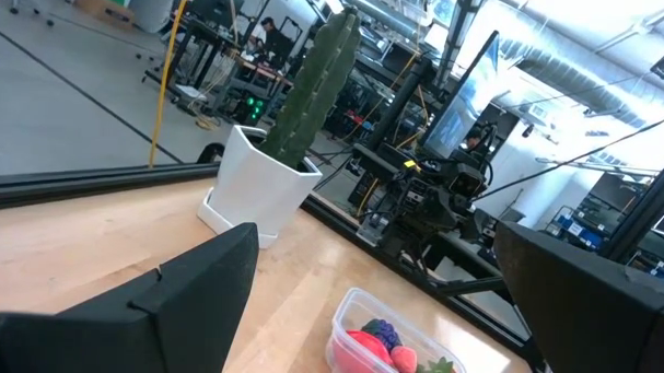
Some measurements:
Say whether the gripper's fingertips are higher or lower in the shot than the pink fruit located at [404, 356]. higher
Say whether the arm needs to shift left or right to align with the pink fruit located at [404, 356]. right
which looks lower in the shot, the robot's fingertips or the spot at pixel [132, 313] the spot at pixel [132, 313]
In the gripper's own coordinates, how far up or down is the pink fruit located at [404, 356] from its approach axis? down: 0.264 m
